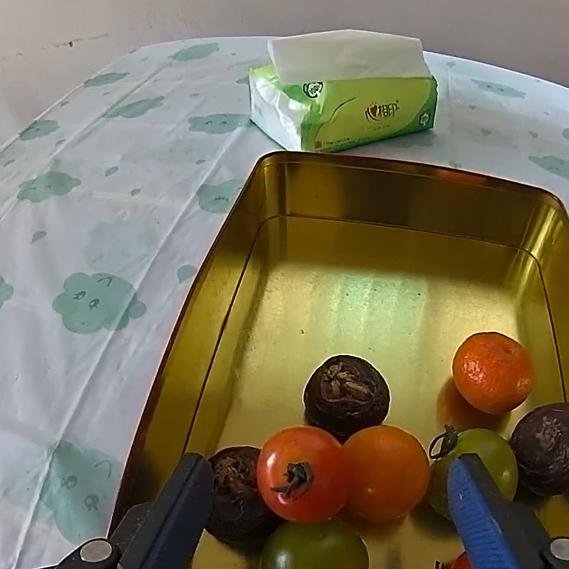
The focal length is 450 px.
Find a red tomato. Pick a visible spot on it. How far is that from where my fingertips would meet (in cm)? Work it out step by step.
Where the fingertips would meet: at (329, 462), depth ~ 13.1 cm
Red tomato: at (303, 466), depth ~ 12.8 cm
Forward = object depth - fingertip depth = 12.8 - 13.1 = -0.3 cm
Right of the fingertips ~ -0.8 cm
Down from the fingertips ~ 0.1 cm
Distance = sqrt(forward**2 + right**2 + down**2) = sqrt((-0.3)**2 + (-0.8)**2 + 0.1**2) = 0.9 cm
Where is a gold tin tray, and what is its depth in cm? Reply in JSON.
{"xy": [383, 263], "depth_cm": 25.3}
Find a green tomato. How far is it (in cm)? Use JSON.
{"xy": [315, 568], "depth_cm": 13.2}
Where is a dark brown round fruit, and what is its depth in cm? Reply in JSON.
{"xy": [553, 440], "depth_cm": 16.4}
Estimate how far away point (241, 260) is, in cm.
23.6
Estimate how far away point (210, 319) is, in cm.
19.9
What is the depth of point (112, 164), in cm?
32.2
